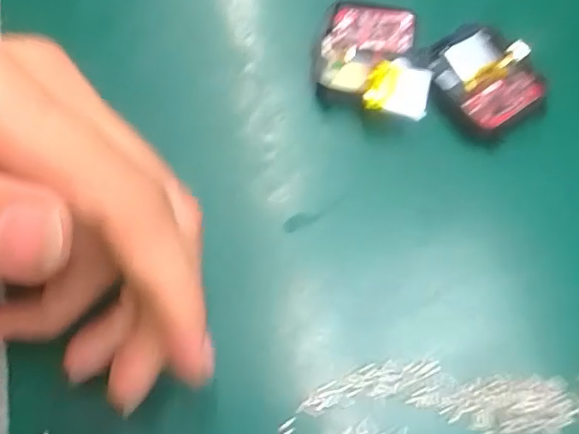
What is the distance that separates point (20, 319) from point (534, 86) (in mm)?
190

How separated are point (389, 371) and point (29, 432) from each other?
0.380ft

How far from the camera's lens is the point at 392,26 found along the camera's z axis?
0.691ft

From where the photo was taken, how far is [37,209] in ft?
0.332

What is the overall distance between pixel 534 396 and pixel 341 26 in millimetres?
148

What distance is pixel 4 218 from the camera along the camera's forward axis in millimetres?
104

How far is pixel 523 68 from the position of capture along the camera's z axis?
0.673ft

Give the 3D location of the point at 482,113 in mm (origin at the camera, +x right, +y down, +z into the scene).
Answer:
(70, -38, 196)

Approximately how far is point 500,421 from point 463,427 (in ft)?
0.039

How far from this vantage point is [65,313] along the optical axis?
0.522 ft

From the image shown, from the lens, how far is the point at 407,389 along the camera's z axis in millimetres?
171

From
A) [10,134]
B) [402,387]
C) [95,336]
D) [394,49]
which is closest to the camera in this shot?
[10,134]

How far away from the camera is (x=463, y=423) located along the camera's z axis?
0.167 meters

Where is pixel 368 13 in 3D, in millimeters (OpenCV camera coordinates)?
(31, -79, 210)

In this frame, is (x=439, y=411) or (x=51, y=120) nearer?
(x=51, y=120)

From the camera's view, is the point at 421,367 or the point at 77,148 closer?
the point at 77,148

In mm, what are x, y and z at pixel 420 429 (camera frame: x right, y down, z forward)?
(40, 65, 166)

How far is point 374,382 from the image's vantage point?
0.171m

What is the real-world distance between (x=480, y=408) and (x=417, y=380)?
0.068ft

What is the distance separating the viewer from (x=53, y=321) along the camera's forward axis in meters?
0.159

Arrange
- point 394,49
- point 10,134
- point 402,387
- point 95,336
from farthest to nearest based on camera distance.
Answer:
point 394,49 > point 402,387 > point 95,336 > point 10,134

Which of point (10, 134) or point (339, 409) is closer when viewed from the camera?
point (10, 134)

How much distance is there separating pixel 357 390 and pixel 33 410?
0.340ft
